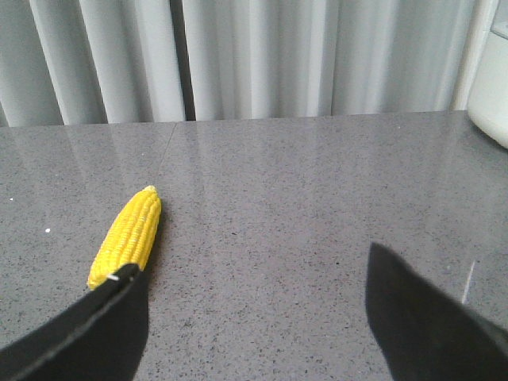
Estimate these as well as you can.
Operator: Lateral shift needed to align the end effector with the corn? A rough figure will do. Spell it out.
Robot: left: thirteen centimetres
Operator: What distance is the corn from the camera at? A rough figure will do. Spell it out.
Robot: thirty-nine centimetres
